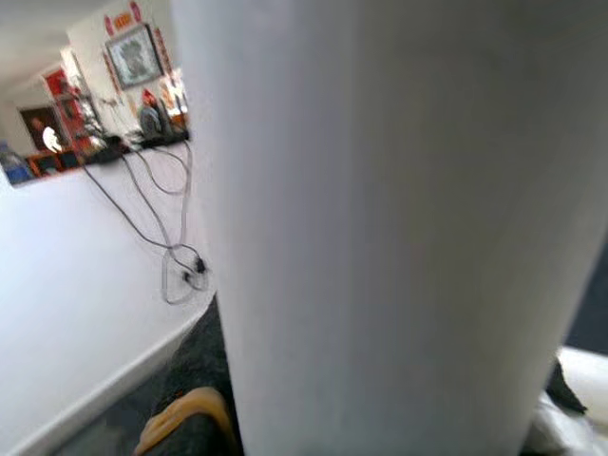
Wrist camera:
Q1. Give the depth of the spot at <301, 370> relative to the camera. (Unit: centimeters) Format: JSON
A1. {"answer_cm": 5.6}

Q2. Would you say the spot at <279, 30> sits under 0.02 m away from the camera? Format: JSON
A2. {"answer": false}

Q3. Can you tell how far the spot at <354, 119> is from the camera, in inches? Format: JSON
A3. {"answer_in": 1.6}

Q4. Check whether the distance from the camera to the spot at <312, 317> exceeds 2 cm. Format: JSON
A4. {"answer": true}

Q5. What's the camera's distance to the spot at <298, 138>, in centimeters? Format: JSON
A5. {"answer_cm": 4.4}

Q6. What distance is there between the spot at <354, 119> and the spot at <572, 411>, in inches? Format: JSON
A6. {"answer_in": 2.4}

